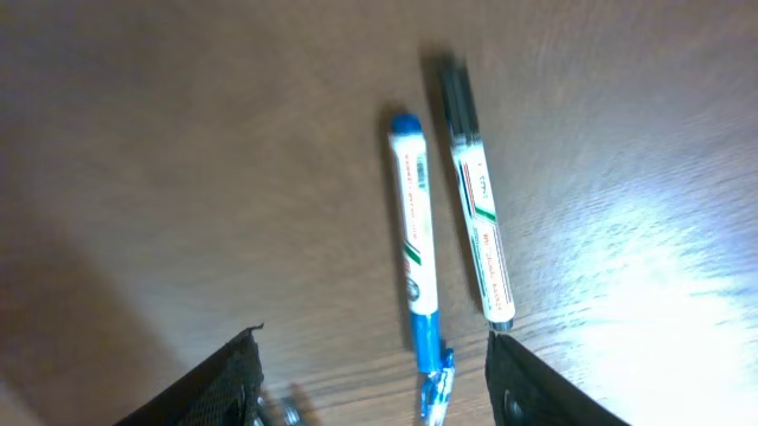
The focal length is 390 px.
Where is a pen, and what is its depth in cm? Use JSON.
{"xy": [467, 147], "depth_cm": 18.6}
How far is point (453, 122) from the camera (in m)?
0.187
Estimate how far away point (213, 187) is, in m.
0.216
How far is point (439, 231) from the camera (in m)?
0.214
